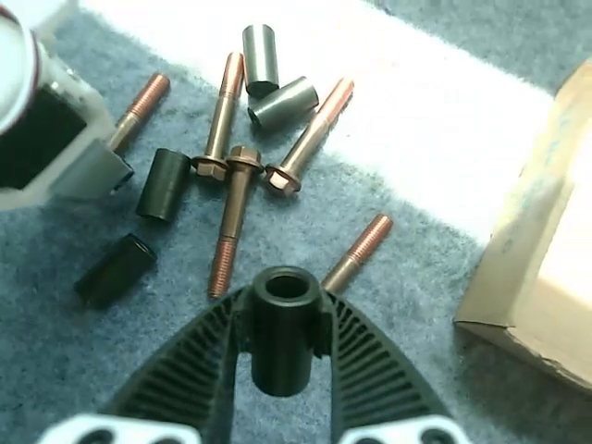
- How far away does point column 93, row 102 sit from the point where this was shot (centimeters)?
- 13.5 cm
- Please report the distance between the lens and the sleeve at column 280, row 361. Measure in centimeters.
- 11.8 cm
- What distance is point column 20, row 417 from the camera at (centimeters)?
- 18.6 cm
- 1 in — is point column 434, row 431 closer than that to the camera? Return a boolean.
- False
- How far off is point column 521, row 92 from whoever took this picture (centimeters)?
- 23.1 cm
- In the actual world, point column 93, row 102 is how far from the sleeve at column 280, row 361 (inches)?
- 4.0 in
